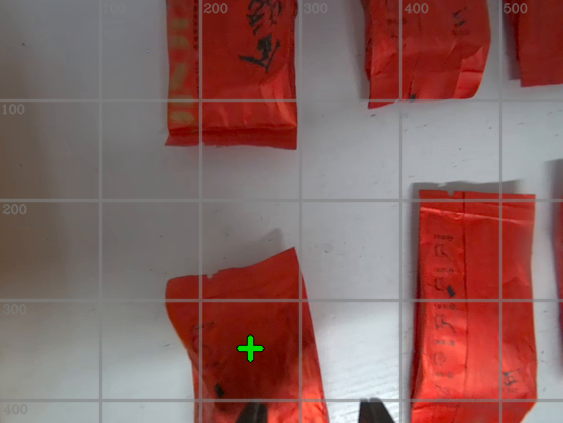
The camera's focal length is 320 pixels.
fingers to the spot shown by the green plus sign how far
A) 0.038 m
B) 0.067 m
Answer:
A
